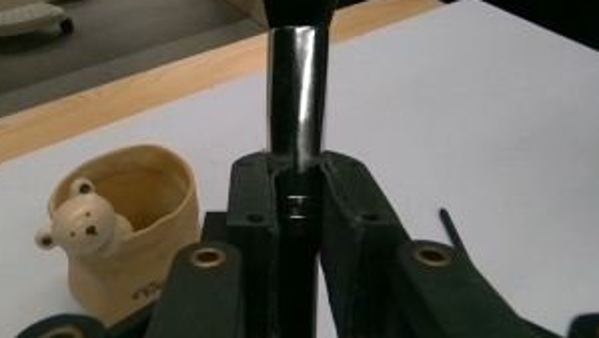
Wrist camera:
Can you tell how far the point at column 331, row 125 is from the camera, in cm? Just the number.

39.8

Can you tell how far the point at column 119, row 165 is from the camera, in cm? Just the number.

24.5

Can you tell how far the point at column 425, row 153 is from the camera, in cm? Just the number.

37.8

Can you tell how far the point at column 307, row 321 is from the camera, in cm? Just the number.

9.5

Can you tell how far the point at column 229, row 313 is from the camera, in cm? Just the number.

5.6

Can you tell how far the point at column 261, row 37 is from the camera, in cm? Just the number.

54.3

